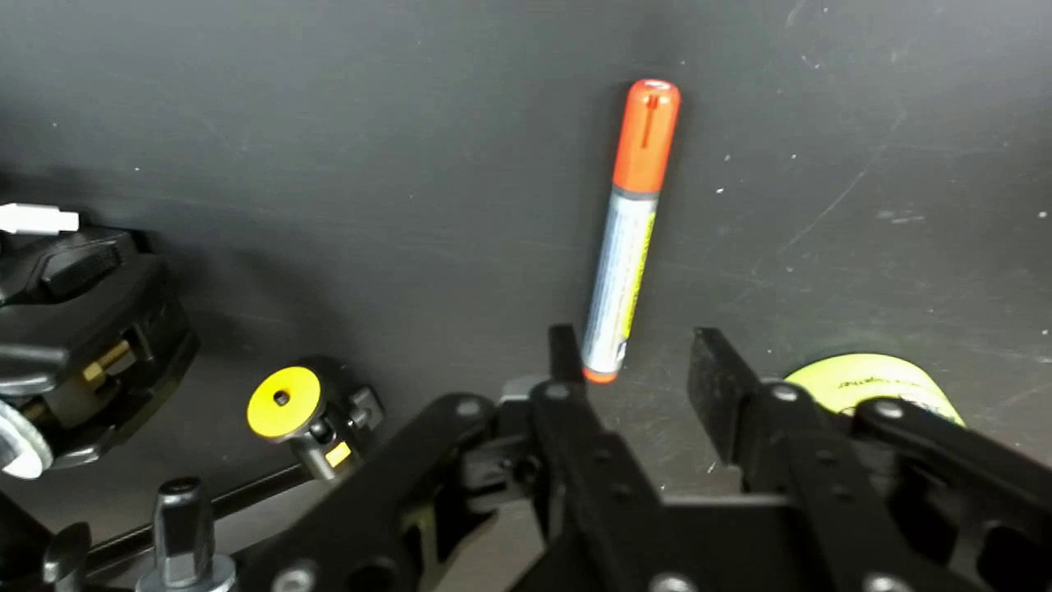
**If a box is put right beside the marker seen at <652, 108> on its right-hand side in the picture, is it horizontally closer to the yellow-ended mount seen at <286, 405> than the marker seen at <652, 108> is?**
no

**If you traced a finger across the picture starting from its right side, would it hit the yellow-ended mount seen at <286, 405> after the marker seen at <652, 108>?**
yes

